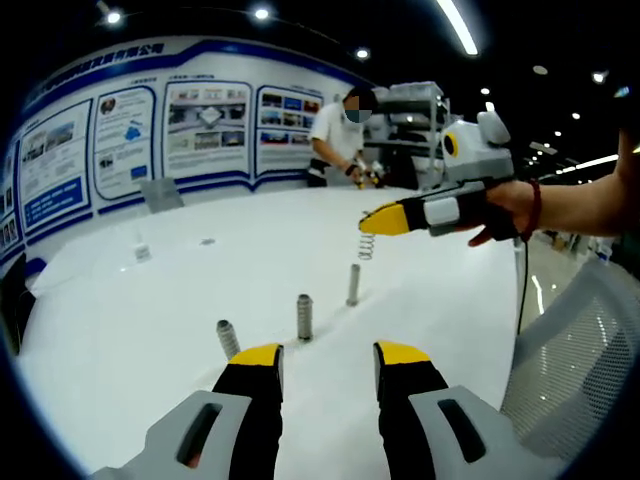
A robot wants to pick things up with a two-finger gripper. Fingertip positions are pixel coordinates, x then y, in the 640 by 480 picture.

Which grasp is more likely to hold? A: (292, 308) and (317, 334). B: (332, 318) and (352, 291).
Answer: A

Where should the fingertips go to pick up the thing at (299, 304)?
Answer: [[291, 339], [316, 305]]

